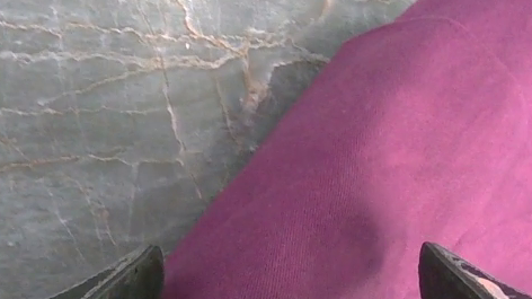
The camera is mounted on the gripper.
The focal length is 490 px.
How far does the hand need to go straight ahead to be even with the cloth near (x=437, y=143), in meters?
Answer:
0.03 m
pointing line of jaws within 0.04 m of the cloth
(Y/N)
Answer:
N
